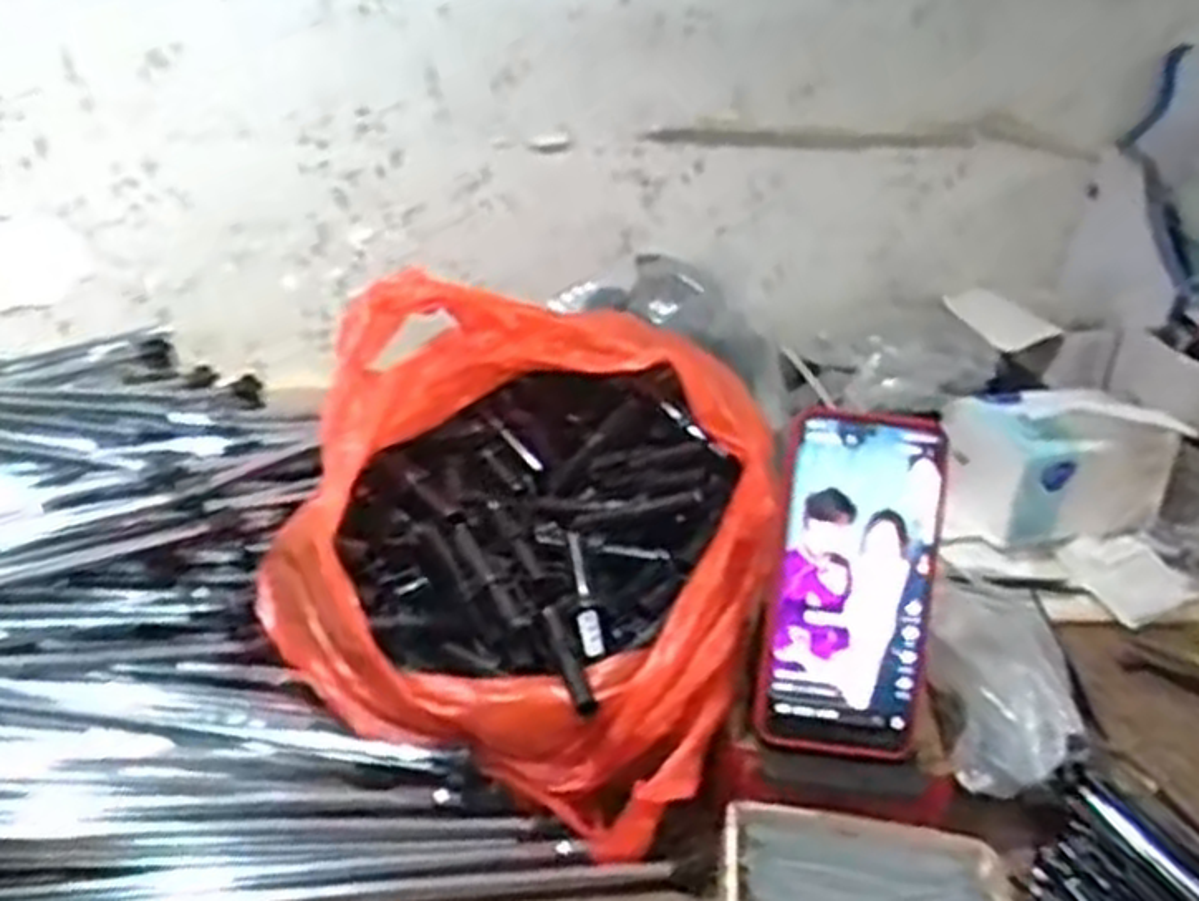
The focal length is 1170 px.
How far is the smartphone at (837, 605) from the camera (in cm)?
56.9
